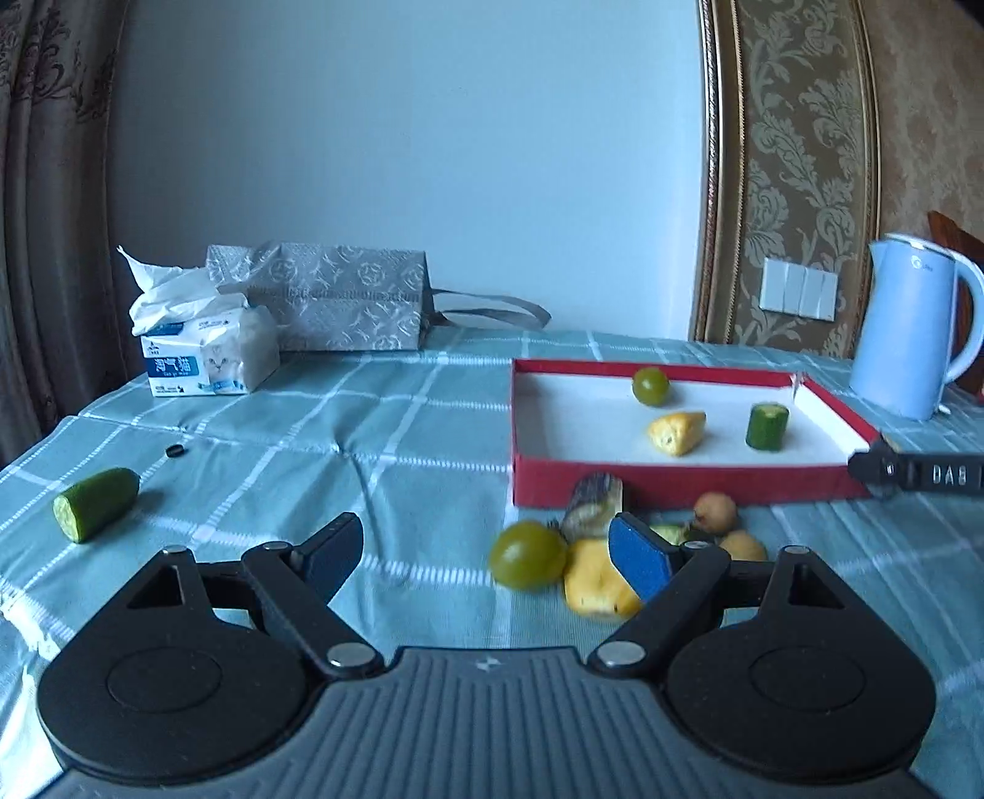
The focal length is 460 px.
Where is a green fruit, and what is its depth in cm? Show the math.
Position in the image: (527, 558)
Endpoints: (493, 544), (564, 568)
Size in pixels = sqrt((564 - 493)^2 + (568 - 544)^2) = 75 px
Real size ≈ 3.4 cm
Depth = focal length * real size / size in pixels = 460 * 3.4 / 75 = 20.9 cm
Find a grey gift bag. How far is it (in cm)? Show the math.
Position in the image: (329, 298)
Endpoints: (378, 249), (378, 350)
Size in pixels = 350 - 249 = 101 px
Real size ≈ 11.5 cm
Depth = focal length * real size / size in pixels = 460 * 11.5 / 101 = 52.4 cm
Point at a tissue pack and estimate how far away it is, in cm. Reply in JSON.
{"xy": [227, 353], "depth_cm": 38.8}
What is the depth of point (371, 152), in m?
0.70
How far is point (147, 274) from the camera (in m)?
0.36
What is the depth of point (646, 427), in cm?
36.3
